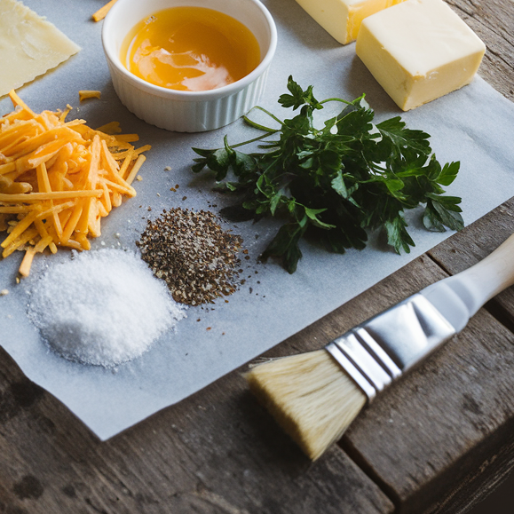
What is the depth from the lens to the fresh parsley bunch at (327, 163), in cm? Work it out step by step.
Edge pixels: (192, 166), (458, 166)
Actual size across the line of sight: about 13.6 cm
Apparent size = 458 - 192 = 266 px
Focal length: about 1600 px
Depth = focal length * actual size / apparent size = 1600 * 13.6 / 266 = 81.8 cm
